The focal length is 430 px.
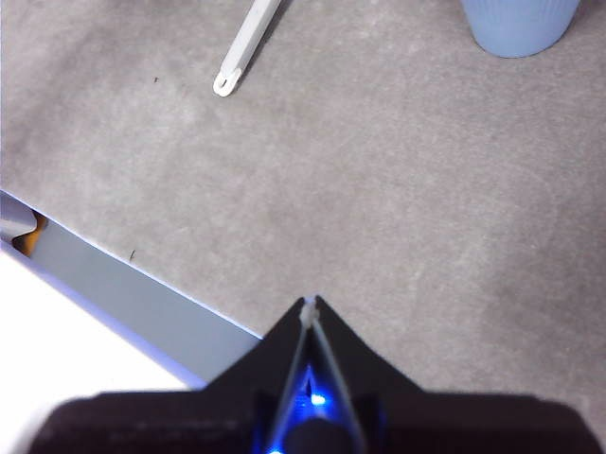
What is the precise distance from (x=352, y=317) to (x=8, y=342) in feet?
1.07

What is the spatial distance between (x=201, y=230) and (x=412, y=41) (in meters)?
0.20

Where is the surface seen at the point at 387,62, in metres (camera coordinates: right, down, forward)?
(0.053, -0.112, 0.294)

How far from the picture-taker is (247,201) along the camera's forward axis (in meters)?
0.32

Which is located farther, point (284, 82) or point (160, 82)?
point (160, 82)

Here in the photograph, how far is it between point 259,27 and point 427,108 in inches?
6.10

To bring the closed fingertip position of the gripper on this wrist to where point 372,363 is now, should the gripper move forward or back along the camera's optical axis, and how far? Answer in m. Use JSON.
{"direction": "back", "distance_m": 0.044}

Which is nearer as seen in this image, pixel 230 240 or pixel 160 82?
pixel 230 240

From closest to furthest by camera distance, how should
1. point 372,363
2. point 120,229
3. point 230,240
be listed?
point 372,363 → point 230,240 → point 120,229

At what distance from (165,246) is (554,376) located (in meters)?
0.27

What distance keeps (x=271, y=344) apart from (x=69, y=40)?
0.48m

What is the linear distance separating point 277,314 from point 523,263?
0.15 meters

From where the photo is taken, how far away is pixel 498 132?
254 mm

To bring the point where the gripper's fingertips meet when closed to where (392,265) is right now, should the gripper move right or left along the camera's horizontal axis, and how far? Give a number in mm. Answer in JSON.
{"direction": "right", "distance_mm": 50}

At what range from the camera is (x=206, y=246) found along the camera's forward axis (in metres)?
0.32

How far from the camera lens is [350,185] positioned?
0.28 m

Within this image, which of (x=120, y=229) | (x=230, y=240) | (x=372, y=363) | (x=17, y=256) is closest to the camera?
(x=372, y=363)

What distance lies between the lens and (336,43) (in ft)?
1.03

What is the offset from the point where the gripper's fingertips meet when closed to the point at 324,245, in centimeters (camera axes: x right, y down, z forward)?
(0.9, -1.3, 14.8)

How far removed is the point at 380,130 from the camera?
285mm

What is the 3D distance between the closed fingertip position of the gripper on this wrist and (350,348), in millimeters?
38

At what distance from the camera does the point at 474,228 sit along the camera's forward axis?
24.7 centimetres

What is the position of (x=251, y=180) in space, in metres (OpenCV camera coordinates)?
(-0.044, -0.034, 0.317)

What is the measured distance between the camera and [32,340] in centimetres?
37.3

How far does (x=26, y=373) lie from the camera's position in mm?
367

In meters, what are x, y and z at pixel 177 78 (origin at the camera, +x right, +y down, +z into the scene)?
(-0.115, -0.128, 0.372)

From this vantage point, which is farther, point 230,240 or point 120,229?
point 120,229
